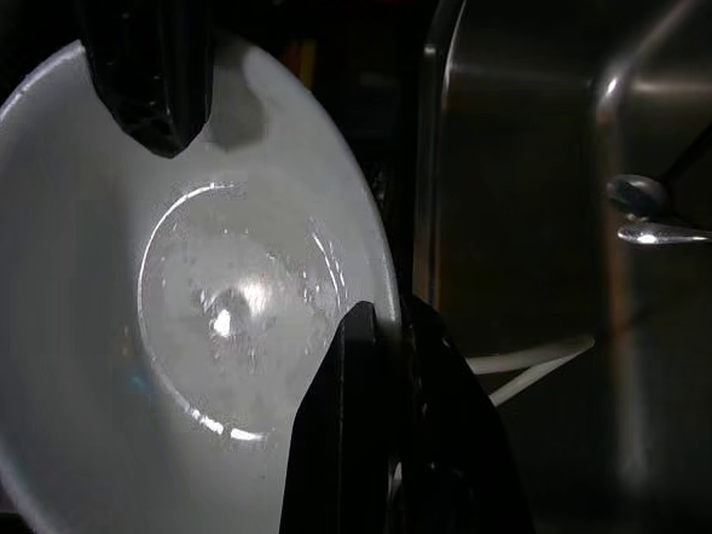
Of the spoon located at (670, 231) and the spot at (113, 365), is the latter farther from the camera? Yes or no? no
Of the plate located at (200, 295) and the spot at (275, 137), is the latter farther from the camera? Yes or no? no
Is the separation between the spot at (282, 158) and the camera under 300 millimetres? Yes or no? yes
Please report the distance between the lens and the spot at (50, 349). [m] 0.160
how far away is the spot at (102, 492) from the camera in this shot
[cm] 14.9
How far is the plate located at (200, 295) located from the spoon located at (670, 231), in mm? 375
